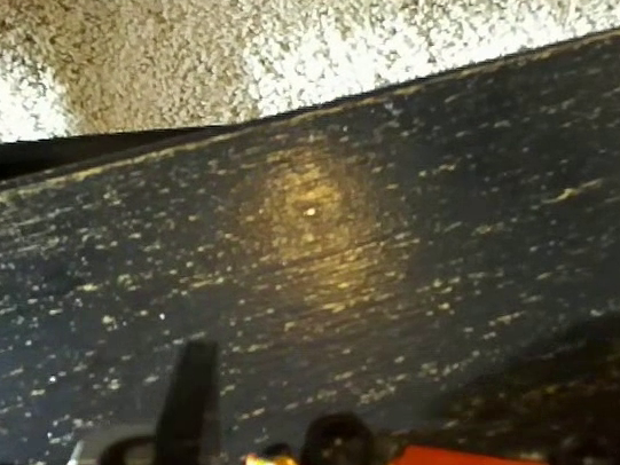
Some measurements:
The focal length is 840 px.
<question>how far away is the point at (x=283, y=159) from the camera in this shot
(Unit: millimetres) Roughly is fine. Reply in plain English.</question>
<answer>The camera is 204 mm from the point at (x=283, y=159).</answer>
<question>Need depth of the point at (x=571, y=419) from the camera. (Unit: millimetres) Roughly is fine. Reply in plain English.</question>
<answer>Estimated at 181 mm.</answer>
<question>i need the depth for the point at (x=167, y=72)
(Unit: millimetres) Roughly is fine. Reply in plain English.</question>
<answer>The camera is 694 mm from the point at (x=167, y=72).</answer>
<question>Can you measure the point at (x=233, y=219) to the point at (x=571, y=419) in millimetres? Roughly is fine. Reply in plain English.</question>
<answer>Around 88 mm, point to point.</answer>
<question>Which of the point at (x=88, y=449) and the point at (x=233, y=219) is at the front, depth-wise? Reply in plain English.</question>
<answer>The point at (x=88, y=449) is closer to the camera.</answer>
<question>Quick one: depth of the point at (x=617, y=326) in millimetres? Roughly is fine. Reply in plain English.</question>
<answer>Around 190 mm.</answer>
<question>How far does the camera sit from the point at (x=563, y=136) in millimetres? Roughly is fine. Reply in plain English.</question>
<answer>210 mm or so.</answer>
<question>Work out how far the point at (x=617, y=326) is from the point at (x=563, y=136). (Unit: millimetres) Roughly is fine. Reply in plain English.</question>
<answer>That's roughly 50 mm.</answer>
